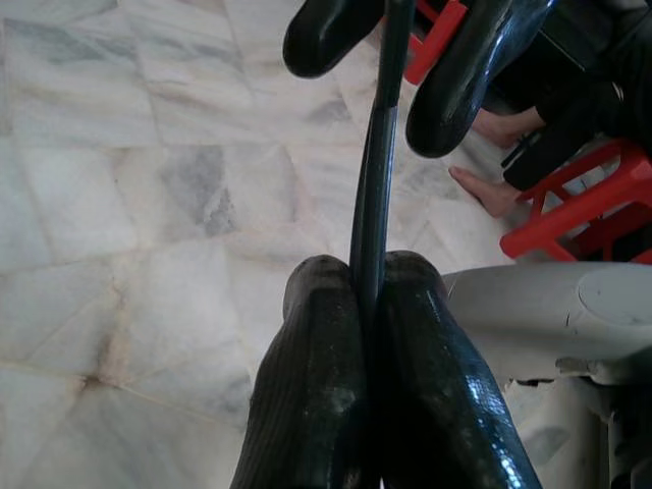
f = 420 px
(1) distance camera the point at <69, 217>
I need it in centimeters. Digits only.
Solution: 79.3
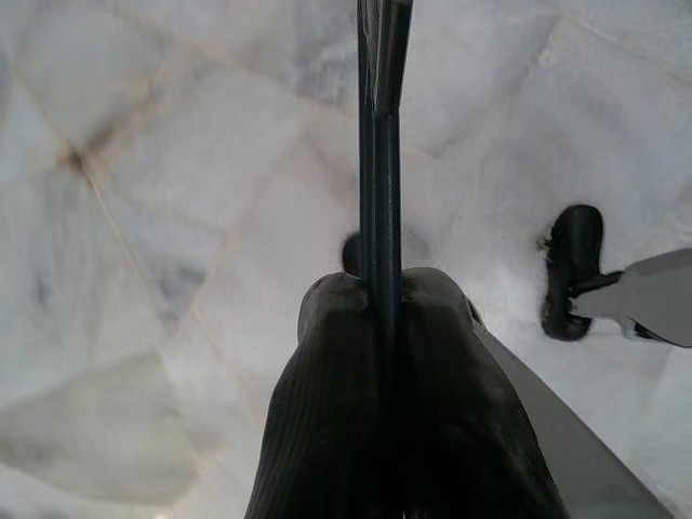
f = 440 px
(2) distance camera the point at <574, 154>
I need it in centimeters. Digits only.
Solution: 60.7
